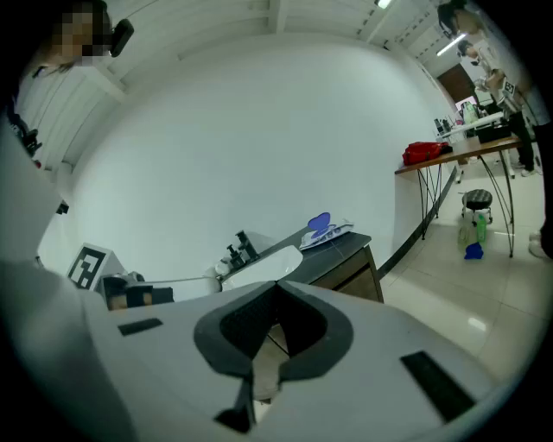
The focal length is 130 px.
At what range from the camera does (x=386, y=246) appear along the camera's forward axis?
869 millimetres

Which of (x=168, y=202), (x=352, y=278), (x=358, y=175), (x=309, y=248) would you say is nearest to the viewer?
(x=352, y=278)

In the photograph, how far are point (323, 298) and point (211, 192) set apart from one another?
82.4 centimetres

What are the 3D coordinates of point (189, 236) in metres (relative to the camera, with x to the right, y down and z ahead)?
(-0.557, 0.115, 0.740)

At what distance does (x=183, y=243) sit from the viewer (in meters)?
0.74

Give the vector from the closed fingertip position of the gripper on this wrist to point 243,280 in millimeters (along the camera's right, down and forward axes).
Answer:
(-178, 289, 560)

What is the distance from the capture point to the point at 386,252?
2.860 feet

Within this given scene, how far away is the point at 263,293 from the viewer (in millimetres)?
85

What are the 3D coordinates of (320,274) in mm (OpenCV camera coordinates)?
(116, 145, 317)

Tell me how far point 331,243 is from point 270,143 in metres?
0.69

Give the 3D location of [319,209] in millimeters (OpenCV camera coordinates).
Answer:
(269, -62, 805)

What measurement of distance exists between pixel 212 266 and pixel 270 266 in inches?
14.14

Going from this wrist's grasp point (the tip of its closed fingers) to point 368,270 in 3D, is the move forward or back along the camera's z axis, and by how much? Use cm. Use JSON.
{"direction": "forward", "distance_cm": 21.9}

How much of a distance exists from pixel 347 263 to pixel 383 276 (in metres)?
0.99

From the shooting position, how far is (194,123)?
703mm

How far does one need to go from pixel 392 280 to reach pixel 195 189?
163.2cm

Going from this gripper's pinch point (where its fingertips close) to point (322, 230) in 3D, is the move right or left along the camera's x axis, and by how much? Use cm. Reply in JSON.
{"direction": "right", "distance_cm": 19.1}

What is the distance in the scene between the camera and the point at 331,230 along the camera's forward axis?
0.46 m

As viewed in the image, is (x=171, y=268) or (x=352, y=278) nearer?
(x=352, y=278)

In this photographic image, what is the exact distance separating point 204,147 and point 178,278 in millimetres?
912

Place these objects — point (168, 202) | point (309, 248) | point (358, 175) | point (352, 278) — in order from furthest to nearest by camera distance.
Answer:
point (358, 175) → point (168, 202) → point (309, 248) → point (352, 278)

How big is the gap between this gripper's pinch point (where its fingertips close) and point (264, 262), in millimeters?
602

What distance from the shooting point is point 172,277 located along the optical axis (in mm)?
734

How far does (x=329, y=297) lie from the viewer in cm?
7.6

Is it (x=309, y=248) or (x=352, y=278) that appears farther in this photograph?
(x=309, y=248)

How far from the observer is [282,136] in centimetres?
76.9

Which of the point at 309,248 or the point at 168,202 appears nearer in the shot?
the point at 309,248
